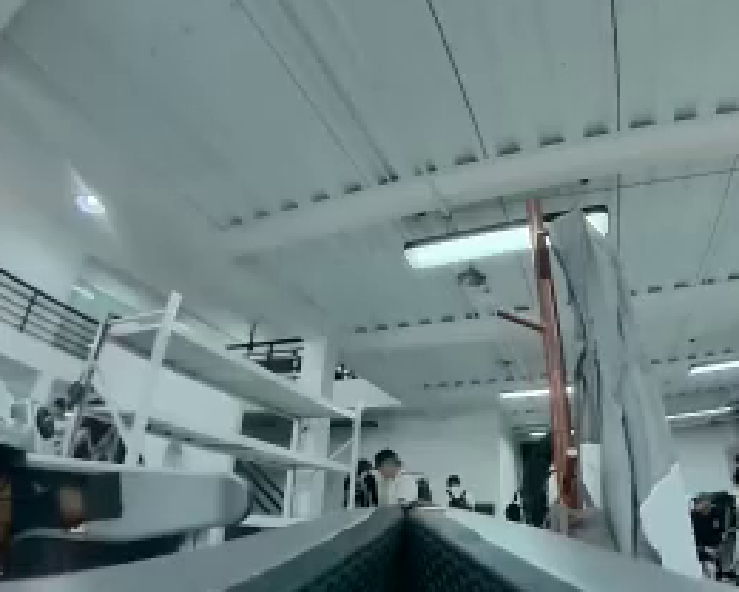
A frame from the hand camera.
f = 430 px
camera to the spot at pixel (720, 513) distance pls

371.3 centimetres

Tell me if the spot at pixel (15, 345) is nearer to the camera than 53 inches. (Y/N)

N

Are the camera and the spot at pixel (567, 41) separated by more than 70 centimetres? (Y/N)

Y

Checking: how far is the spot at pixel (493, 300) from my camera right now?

361.8 centimetres

